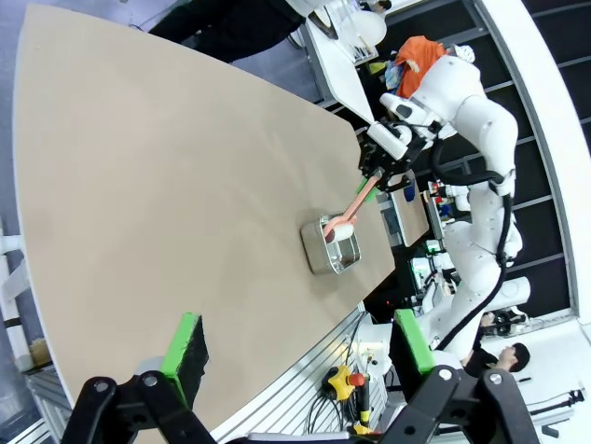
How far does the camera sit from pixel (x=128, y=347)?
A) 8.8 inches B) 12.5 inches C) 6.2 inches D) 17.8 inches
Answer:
B
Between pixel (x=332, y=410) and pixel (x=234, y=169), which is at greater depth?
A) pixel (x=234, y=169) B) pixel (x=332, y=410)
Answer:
B
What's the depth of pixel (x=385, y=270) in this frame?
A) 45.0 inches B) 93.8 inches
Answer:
A
